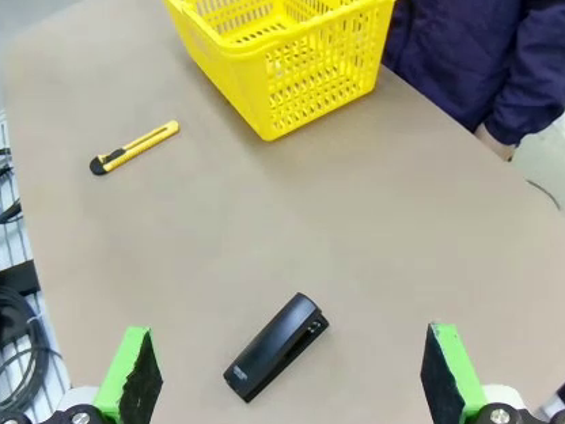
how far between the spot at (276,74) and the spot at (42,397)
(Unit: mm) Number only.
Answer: 561
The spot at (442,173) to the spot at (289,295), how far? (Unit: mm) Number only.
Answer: 250
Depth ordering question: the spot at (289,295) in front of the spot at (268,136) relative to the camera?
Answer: yes
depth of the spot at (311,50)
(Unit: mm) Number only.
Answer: 563
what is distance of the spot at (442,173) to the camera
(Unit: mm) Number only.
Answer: 605
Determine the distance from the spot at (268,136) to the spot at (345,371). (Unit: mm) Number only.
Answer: 325
